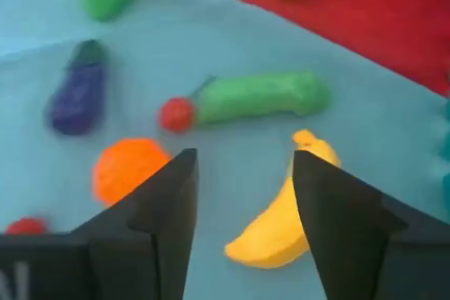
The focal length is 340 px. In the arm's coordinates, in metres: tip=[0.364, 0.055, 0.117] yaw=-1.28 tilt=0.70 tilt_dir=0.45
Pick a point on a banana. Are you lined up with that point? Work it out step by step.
Banana: at (276, 217)
Where the gripper would land if lowered straight down: (260, 200)
Offset right in the image ≈ 0.009 m
Offset up in the image ≈ -0.011 m
Image right, in the arm's axes = (cos(yaw), sin(yaw)) = (cos(-1.28), sin(-1.28)) = (0.287, -0.958)
Image up, in the arm's axes = (-sin(yaw), cos(yaw)) = (0.958, 0.287)
Move = offset right × image right + offset up × image up = 0.009 × (0.287, -0.958) + (-0.011) × (0.958, 0.287) = (-0.008, -0.012) m
Target = tip + move = (0.364, 0.055) + (-0.008, -0.012) = (0.356, 0.043) m
Distance to move = √((-0.008)² + (-0.012)²) = 0.014 m
Lined up (within 0.02 m)? 0.014 < 0.02, so yes
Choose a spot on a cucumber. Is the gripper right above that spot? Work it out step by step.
Cucumber: at (258, 96)
Where the gripper would land if lowered straight down: (260, 200)
Offset right in the image ≈ 0.001 m
Offset up in the image ≈ 0.065 m
Image right, in the arm's axes = (cos(yaw), sin(yaw)) = (cos(-1.28), sin(-1.28)) = (0.287, -0.958)
Image up, in the arm's axes = (-sin(yaw), cos(yaw)) = (0.958, 0.287)
Move = offset right × image right + offset up × image up = 0.001 × (0.287, -0.958) + 0.065 × (0.958, 0.287) = (0.063, 0.018) m
Target = tip + move = (0.364, 0.055) + (0.063, 0.018) = (0.427, 0.073) m
Distance to move = √(0.063² + 0.018²) = 0.066 m
Lined up (within 0.02 m)? 0.066 ≥ 0.02, so no
